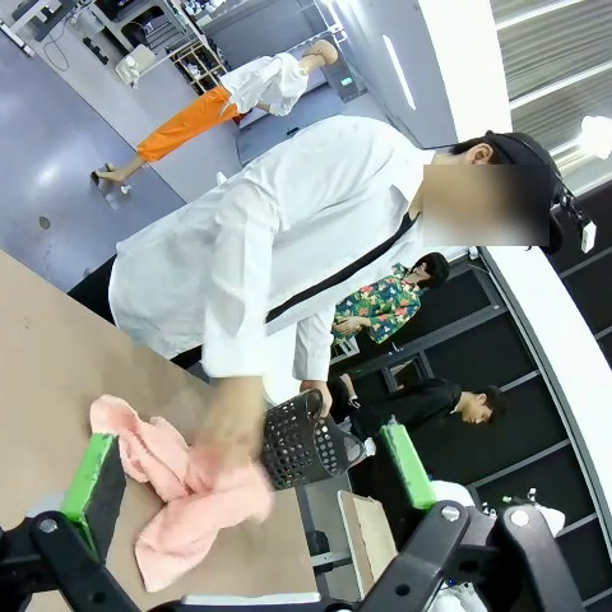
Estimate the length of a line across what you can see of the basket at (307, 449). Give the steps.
Actual size ≈ 20.0 cm
Edge pixels: (287, 402), (325, 479)
Apparent size = √((325 − 287)² + (479 − 402)²) = 86 px
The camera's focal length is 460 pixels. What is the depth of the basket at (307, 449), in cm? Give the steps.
Distance = focal length × actual size ÷ apparent size = 460 × 20.0 ÷ 86 = 107.0 cm
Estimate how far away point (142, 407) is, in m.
0.818
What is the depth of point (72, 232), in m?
2.340
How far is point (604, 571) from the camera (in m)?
2.638
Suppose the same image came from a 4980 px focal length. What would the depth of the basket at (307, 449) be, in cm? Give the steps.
Distance = focal length × actual size ÷ apparent size = 4980 × 20.0 ÷ 86 = 1158.1 cm
